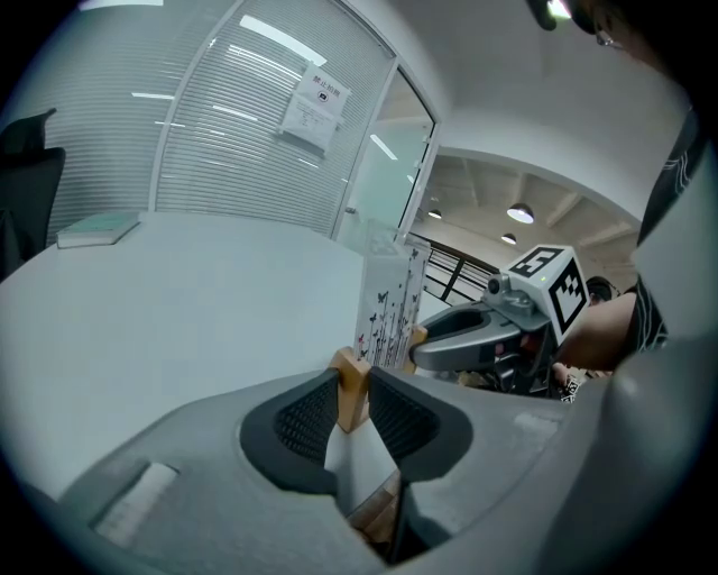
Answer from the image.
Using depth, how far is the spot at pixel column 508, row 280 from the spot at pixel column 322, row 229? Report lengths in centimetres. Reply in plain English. Straight-line distance, the spot at pixel column 508, row 280 to the spot at pixel column 322, row 229: 116.5 cm.
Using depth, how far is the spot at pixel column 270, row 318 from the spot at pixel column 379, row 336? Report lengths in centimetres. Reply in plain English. Straight-line distance, the spot at pixel column 270, row 318 to the spot at pixel column 379, row 336: 15.8 cm.
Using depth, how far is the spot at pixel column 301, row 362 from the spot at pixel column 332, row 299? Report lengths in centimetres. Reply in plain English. Straight-line distance, the spot at pixel column 301, row 362 to the spot at pixel column 332, row 299: 15.7 cm.
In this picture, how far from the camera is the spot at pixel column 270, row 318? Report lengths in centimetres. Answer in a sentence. The distance from the camera to the spot at pixel column 270, row 318 comes out to 21.0 cm.
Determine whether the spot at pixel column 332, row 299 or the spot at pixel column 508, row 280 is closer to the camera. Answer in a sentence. Weighing the spot at pixel column 332, row 299 against the spot at pixel column 508, row 280 for camera distance, the nearer is the spot at pixel column 508, row 280.
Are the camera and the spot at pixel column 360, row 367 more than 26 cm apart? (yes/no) No.
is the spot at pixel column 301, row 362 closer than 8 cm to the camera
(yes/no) No.
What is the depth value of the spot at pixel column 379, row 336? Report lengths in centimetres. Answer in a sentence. The spot at pixel column 379, row 336 is at a depth of 12.0 cm.
